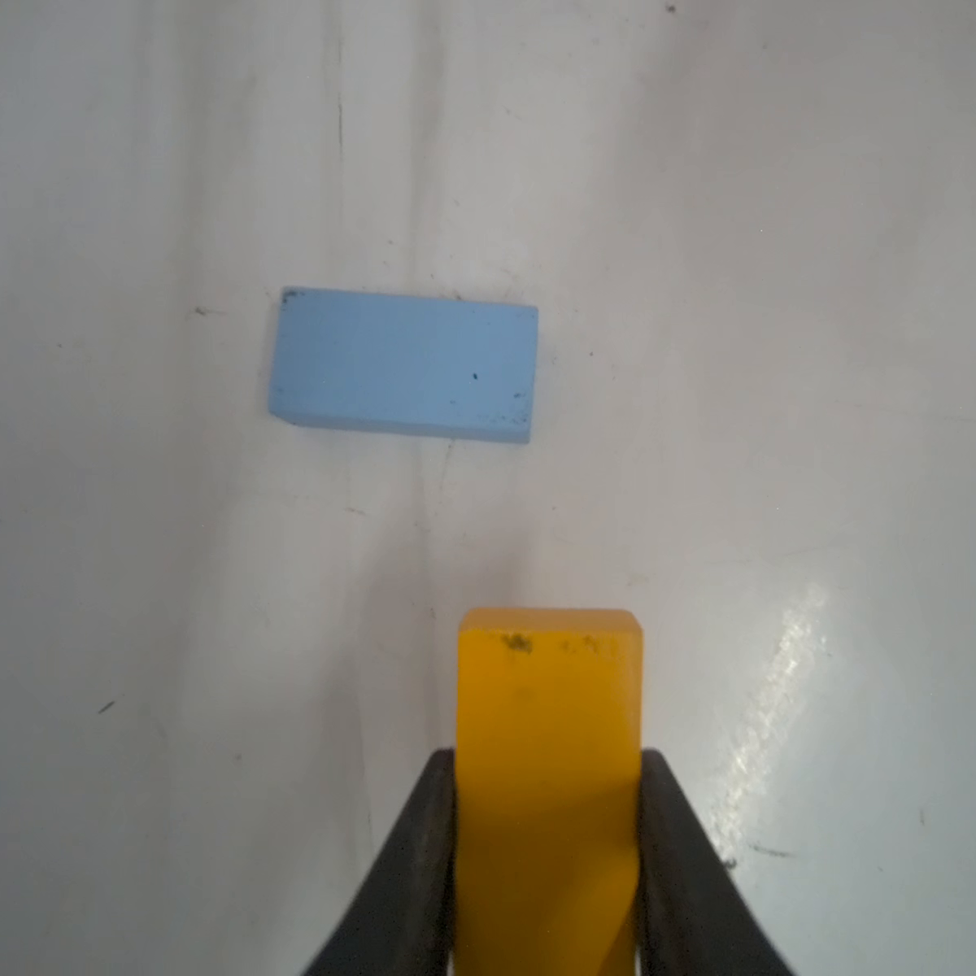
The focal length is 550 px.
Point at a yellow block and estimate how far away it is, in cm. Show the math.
Position in the image: (546, 665)
Opposite edges: (457, 791), (638, 794)
Apparent size = sqrt((638 - 457)**2 + (794 - 791)**2) = 181 px
Physical size ~ 2.6 cm
Distance = focal length * physical size / apparent size = 550 * 2.6 / 181 = 7.9 cm
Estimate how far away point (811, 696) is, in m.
0.135
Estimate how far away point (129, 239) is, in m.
0.141
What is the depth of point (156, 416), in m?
0.137
